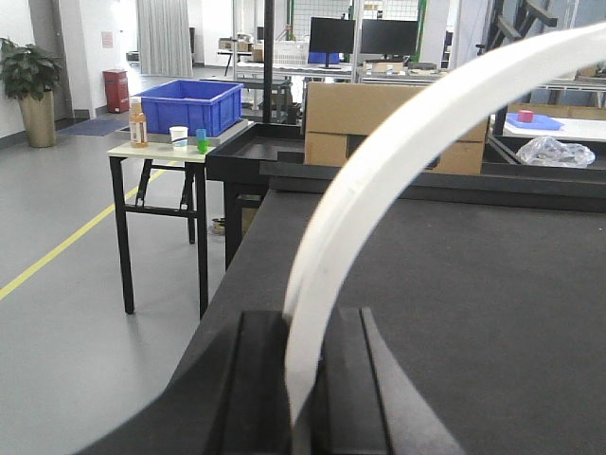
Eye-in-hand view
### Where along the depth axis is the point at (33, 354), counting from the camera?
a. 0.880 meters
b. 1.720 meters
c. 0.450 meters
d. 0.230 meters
b

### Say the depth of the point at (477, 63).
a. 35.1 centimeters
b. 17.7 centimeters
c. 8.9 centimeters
c

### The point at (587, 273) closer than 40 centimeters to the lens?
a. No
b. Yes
a

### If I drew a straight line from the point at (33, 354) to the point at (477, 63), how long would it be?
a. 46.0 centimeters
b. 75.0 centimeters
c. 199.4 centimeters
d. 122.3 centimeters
c

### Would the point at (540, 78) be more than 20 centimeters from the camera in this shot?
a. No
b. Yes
a

